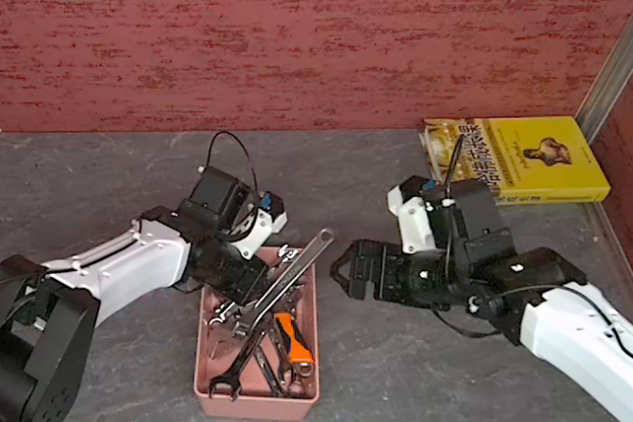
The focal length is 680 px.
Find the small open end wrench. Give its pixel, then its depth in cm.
(142, 380), 94.6 cm
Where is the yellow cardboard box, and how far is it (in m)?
(532, 163), 1.158 m
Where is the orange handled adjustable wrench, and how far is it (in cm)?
(299, 349), 89.3 cm
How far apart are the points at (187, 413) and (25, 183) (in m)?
0.50
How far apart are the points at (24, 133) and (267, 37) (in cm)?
48.6
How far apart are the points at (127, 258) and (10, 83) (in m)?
0.67
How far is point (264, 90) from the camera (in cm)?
118.8
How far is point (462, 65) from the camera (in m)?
1.15
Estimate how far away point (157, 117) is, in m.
1.25
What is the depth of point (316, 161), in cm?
121.0
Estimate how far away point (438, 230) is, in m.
0.67
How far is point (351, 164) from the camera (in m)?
1.21
